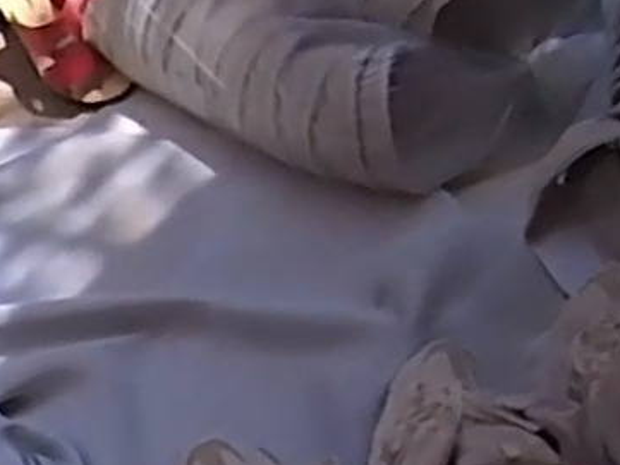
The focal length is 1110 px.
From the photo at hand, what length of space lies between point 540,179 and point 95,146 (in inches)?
20.55

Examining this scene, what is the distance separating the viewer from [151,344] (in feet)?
3.586

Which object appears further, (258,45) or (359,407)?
(258,45)

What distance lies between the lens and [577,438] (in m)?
0.734

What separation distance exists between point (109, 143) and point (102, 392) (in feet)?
1.206

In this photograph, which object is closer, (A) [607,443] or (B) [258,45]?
(A) [607,443]

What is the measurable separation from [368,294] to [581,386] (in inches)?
15.70

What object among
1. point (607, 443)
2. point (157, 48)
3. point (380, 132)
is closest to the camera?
point (607, 443)

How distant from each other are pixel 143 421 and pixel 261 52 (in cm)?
41.8

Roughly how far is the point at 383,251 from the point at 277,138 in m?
0.179

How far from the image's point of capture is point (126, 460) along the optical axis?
104.4cm

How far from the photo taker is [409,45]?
3.823 ft

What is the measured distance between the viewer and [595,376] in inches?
29.81

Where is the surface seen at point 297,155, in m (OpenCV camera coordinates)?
(-0.013, -0.085, 1.237)

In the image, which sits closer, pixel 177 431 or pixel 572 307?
pixel 572 307

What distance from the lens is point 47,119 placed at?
4.565ft

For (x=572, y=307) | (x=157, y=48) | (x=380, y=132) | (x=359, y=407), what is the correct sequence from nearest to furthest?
(x=572, y=307), (x=359, y=407), (x=380, y=132), (x=157, y=48)

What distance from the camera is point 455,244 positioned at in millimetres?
1186

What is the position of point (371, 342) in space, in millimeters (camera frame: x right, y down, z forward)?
(59, 105, 1049)

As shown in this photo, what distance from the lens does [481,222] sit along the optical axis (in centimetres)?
120.5

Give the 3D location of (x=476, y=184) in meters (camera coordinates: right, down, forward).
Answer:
(0.185, -0.053, 1.234)

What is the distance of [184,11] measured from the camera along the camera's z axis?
1.294 m

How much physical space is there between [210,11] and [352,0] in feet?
0.611
